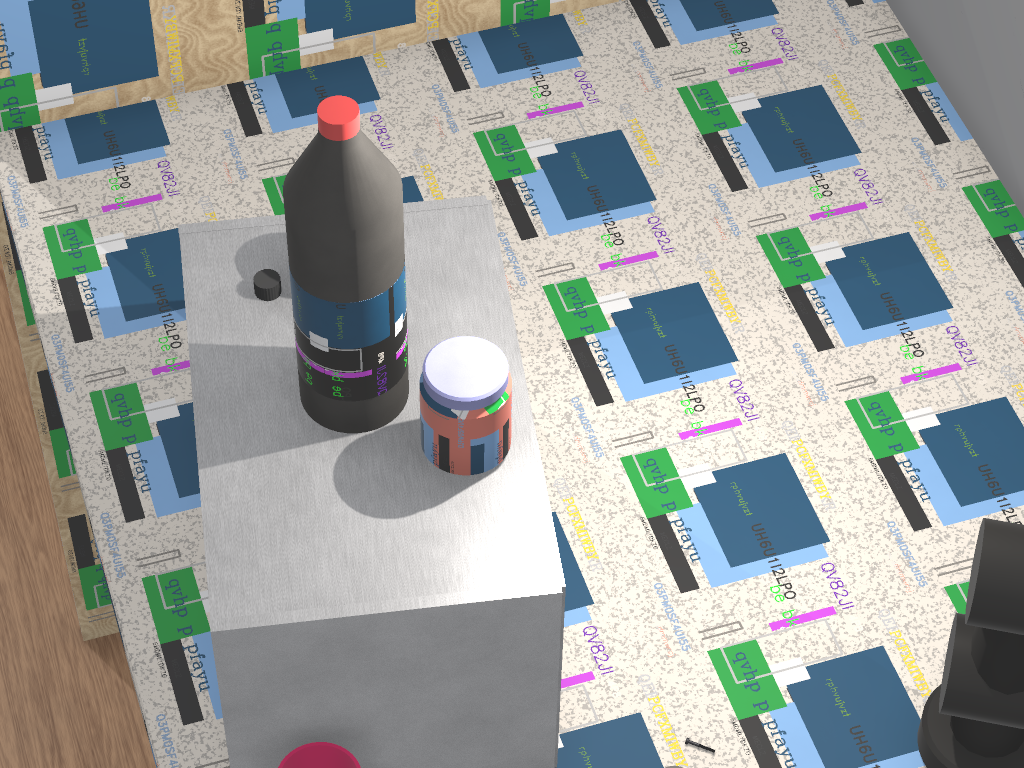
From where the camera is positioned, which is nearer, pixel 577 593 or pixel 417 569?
pixel 417 569

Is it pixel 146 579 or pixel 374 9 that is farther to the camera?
pixel 374 9

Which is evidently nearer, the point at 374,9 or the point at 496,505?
the point at 496,505

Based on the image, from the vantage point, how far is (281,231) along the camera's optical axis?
2113mm

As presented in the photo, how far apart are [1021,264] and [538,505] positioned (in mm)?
747

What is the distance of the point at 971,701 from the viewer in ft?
6.491

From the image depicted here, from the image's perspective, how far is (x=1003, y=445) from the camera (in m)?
2.306

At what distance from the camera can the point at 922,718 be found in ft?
6.808

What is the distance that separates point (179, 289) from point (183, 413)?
0.517 feet

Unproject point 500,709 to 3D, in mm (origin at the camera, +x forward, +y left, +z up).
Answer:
(1985, 9, -261)

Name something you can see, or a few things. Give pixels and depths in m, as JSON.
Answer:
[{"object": "cap", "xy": [267, 285], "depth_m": 2.052}]

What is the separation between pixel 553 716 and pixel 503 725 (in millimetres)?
41

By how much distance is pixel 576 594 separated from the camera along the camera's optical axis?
2191 mm

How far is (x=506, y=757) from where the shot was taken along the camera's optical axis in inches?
80.41

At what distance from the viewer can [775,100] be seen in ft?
8.538

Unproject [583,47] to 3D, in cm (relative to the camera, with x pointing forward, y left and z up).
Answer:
(265.2, -7.7, 36.0)

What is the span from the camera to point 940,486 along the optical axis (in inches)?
89.51

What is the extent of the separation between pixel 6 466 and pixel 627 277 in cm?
131.2
